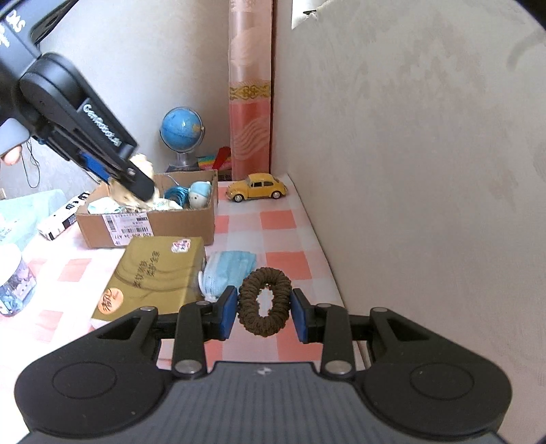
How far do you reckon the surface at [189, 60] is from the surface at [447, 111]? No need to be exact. 127 centimeters
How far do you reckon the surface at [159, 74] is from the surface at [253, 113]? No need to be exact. 64 centimeters
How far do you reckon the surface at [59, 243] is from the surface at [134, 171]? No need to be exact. 38 centimeters
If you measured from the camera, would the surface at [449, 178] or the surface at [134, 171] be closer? the surface at [449, 178]
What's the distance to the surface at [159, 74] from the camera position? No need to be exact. 100 centimeters
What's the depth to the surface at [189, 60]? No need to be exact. 99 centimeters
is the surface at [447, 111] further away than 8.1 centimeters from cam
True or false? true
